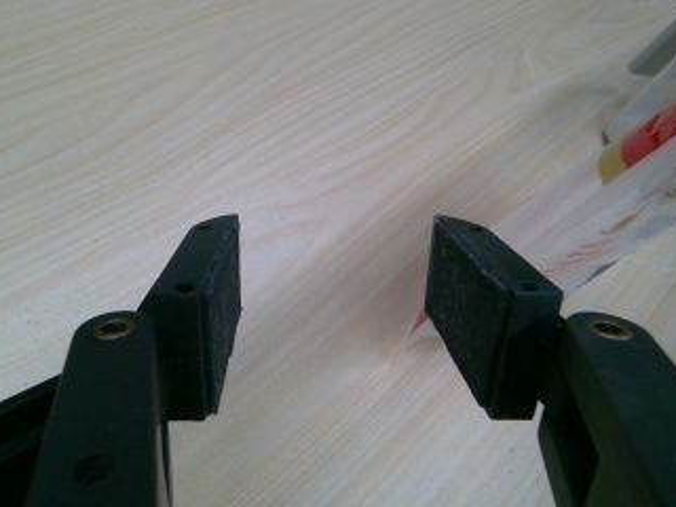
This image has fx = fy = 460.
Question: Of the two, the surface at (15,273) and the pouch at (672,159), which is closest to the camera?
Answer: The pouch at (672,159).

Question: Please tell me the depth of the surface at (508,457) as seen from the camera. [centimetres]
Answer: 21.2 centimetres.

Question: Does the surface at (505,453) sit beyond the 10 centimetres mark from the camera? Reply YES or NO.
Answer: YES.

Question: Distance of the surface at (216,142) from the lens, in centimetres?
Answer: 26.2 centimetres.

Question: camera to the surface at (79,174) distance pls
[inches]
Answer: 9.0 inches.

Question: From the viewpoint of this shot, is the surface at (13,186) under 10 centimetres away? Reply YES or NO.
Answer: NO.

